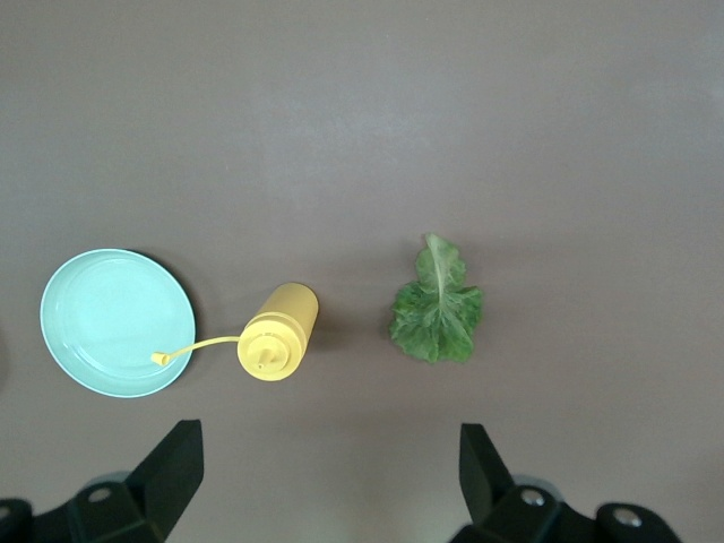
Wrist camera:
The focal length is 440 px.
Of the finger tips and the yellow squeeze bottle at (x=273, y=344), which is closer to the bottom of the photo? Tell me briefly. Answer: The finger tips are nearer the bottom of the photo than the yellow squeeze bottle at (x=273, y=344).
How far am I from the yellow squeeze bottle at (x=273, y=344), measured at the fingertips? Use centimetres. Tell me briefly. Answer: It measures 24.9 cm.
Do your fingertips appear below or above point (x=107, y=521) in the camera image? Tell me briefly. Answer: The fingertips appear above point (x=107, y=521) in the camera image.
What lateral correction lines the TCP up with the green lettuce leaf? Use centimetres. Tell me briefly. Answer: Should be 10.7 cm right.
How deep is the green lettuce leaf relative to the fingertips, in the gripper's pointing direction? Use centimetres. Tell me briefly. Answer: Close to 38.7 cm.
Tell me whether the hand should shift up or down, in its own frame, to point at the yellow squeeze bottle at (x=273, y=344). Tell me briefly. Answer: The gripper should go down.
